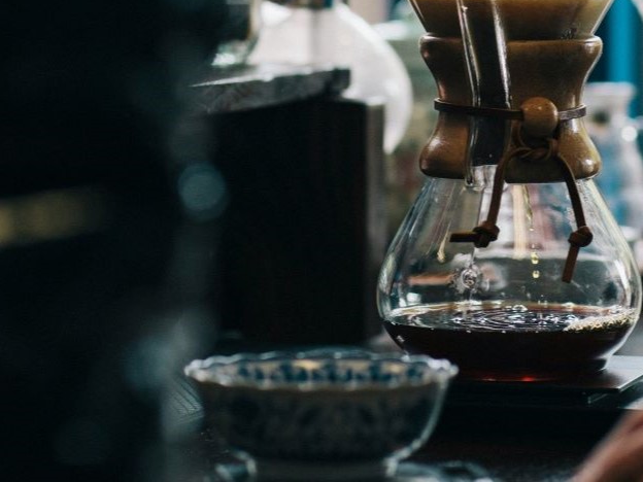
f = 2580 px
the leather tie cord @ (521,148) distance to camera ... 1.2 m.
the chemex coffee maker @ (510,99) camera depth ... 1.3 m.
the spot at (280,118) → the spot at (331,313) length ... 0.1 m.
